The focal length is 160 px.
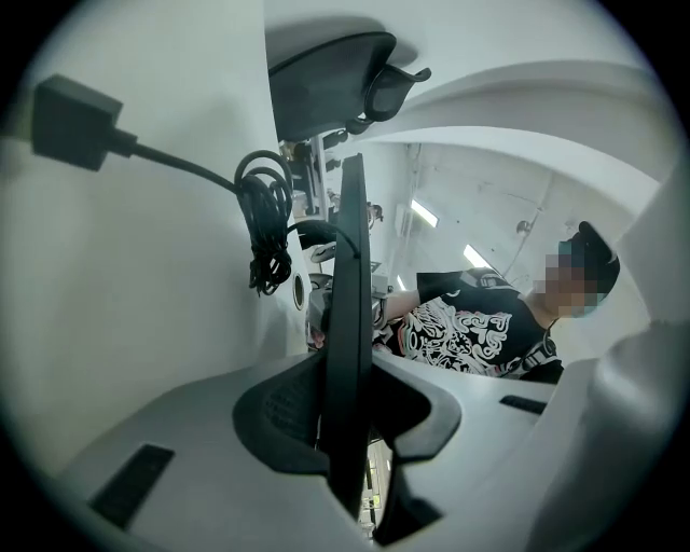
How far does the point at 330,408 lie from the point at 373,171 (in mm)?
5584

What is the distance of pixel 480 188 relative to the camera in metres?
2.40

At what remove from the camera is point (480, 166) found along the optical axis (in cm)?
223.9

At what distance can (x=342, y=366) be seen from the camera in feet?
0.29

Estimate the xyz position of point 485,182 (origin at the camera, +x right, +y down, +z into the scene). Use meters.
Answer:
(2.634, -1.695, 2.248)

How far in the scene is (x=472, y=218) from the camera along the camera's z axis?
275.8 cm

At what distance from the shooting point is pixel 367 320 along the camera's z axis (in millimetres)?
100

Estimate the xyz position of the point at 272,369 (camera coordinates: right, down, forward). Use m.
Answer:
(-0.036, 0.047, 0.069)

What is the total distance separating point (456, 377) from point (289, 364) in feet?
0.27

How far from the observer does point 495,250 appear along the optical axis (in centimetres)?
234.2

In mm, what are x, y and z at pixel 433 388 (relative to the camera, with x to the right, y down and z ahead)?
(37, 48, 54)

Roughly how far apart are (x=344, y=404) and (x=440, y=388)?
56mm

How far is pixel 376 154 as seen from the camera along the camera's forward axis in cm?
427.6

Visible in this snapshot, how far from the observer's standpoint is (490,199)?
226.6 cm

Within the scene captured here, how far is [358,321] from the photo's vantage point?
3.92 inches
